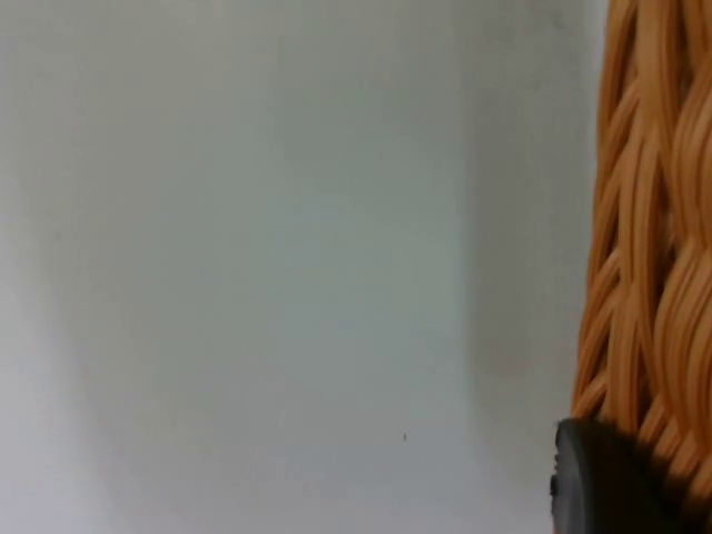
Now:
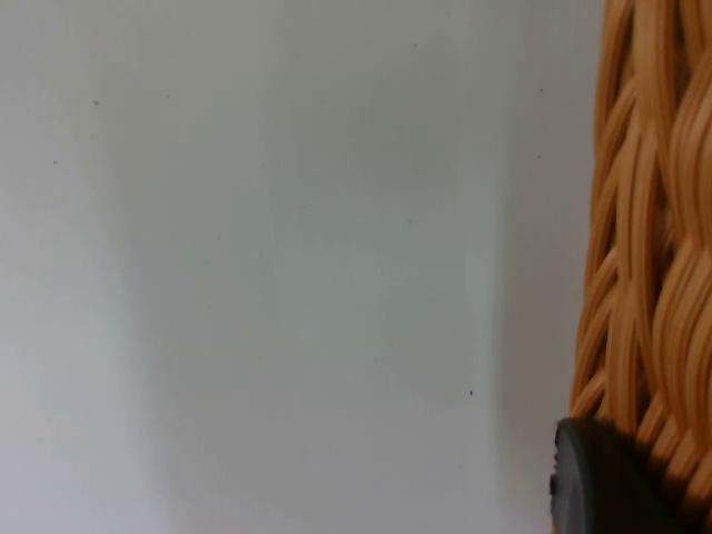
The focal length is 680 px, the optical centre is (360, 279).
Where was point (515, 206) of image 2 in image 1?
[423, 275]
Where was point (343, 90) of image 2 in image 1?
[265, 198]
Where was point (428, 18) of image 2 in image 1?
[331, 133]
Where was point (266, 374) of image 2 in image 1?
[221, 439]
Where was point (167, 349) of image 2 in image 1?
[133, 427]
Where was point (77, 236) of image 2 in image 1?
[49, 340]
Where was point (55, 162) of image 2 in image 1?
[26, 282]
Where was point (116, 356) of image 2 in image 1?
[89, 437]
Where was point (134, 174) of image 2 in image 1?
[93, 284]
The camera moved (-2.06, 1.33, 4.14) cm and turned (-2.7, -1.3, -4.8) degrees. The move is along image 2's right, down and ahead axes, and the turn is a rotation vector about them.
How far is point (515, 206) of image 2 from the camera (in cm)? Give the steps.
Match in image 1: (423, 275)
Lens distortion: small
Without the rotation = (423, 275) rotated by (2.7, 1.3, 4.8) degrees = (440, 249)
Shift in x = 440 - 515 = -75 px
Pixels from centre = 440 - 360 = 80 px
Depth = (focal length × move right - pixels from centre × move ahead) / shift = (680 × (-2.06) - 80 × 4.14) / (-75) = (-1400.8 - 331.2) / (-75) = -1732 / (-75) = 23.1 cm
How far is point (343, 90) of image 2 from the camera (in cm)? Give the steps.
Match in image 1: (265, 198)
Lens distortion: small
Without the rotation = (265, 198) rotated by (2.7, 1.3, 4.8) degrees = (289, 159)
Shift in y = 159 - 90 = 69 px
Pixels from centre = 159 - 279 = -120 px
Depth = (focal length × move down - pixels from centre × move ahead) / shift = (680 × 1.33 - (-120) × 4.14) / 69 = (904.4 - (-496.8)) / 69 = 1401.2 / 69 = 20.3 cm
